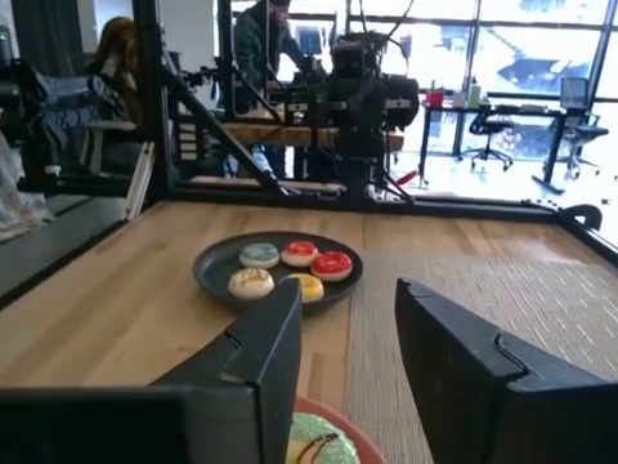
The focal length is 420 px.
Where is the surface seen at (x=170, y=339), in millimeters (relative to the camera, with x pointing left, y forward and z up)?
(128, 391, -99)

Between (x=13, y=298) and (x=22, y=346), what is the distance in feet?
0.318

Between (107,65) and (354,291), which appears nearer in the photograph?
(354,291)

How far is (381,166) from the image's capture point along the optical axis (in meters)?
0.762

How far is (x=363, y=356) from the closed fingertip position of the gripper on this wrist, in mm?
287

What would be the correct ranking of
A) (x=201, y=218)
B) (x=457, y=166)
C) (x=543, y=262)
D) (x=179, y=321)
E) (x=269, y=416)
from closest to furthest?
(x=269, y=416), (x=179, y=321), (x=543, y=262), (x=201, y=218), (x=457, y=166)

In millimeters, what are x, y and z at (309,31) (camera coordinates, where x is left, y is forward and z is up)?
(-6, 3598, 1716)

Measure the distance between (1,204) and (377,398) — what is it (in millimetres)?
3131

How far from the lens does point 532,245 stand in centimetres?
63.8

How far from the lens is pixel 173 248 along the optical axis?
22.89 inches

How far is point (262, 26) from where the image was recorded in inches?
113.07

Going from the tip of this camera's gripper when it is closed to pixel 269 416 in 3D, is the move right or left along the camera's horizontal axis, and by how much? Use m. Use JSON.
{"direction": "left", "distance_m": 0.019}

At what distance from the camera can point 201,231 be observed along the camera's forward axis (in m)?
0.642

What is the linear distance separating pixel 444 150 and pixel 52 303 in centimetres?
455.8

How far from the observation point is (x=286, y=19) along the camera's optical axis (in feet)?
9.976

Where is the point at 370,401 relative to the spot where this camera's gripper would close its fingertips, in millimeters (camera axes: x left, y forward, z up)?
(-35, 219, -114)

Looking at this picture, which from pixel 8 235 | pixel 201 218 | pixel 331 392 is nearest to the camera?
pixel 331 392

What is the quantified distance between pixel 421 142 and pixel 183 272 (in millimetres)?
4373

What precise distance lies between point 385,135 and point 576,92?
13.785 ft

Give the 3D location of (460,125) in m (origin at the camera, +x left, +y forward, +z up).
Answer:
(-1.597, 4.398, 1.122)

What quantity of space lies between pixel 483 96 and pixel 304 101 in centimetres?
421.8

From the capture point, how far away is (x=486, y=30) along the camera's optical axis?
4.038 metres

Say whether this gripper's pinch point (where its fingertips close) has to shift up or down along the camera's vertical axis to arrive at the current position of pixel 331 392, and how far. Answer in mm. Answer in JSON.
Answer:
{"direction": "down", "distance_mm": 109}

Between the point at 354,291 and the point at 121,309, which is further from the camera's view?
the point at 354,291

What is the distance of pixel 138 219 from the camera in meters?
0.680

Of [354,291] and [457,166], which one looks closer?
[354,291]

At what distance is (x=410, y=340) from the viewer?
94mm
